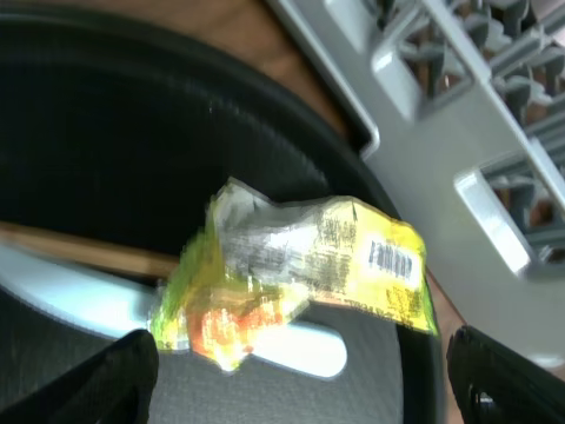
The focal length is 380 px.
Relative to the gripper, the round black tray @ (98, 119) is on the left.
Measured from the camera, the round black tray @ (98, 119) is 18.8 cm away.
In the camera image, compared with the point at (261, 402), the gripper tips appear higher.
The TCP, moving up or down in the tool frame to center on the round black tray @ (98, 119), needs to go 3.1 cm up.
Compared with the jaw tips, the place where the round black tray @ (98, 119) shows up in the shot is higher.
